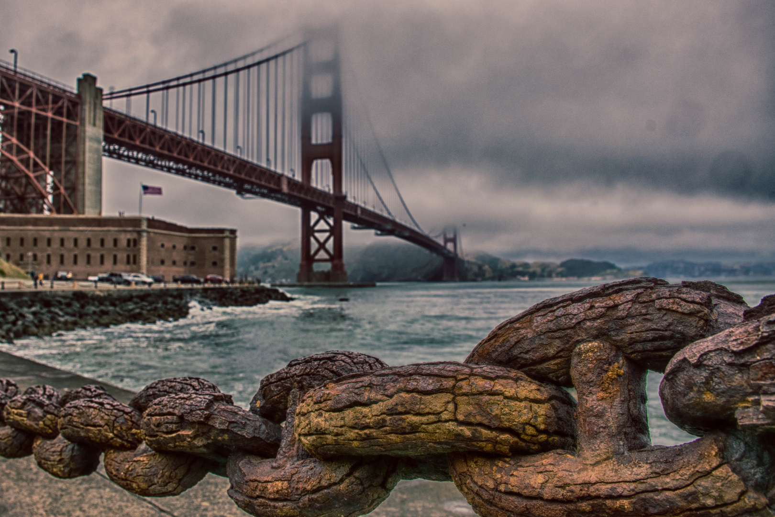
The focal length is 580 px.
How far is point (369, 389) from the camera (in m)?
0.420
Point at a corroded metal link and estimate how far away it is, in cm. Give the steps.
Position in the image: (436, 413)
Opposite edges: (296, 415), (572, 410)
Size in pixels = sqrt((572 - 296)^2 + (415 - 410)^2) = 276 px
Actual size ≈ 20.0 cm
Distance from the camera = focal length * actual size / size in pixels = 580 * 20.0 / 276 = 42.0 cm
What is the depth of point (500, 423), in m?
0.417
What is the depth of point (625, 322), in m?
0.415
